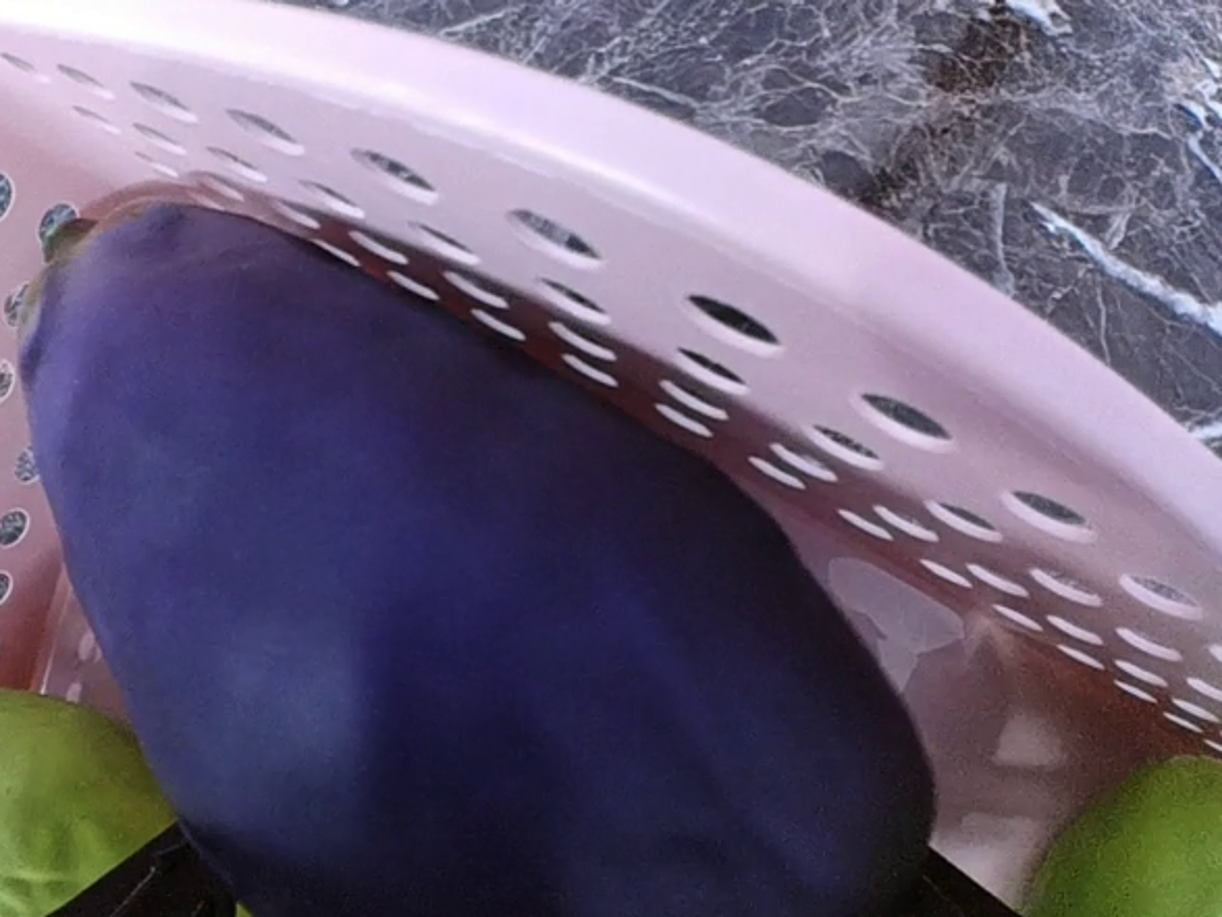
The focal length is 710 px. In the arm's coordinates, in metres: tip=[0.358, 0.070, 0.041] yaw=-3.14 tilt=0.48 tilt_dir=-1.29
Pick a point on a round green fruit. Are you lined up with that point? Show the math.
Round green fruit: pixel (13, 857)
Spot straight below the gripper: (540, 861)
Error right in the picture ≈ -0.086 m
Error up in the picture ≈ -0.008 m
Picture right, in the arm's axes = (cos(yaw), sin(yaw)) = (cos(-3.14), sin(-3.14)) = (-1.000, -0.002)
Picture up, in the arm's axes = (-sin(yaw), cos(yaw)) = (0.002, -1.000)
Move = error right * picture right + error up * picture up = -0.086 * (-1.000, -0.002) + (-0.008) * (0.002, -1.000) = (0.086, 0.008) m
Goal = tip + move = (0.358, 0.070) + (0.086, 0.008) = (0.444, 0.078) m
Length of the move = sqrt(0.086^2 + 0.008^2) = 0.086 m
Lined up (within 0.02 m)? 0.086 >= 0.02, so no
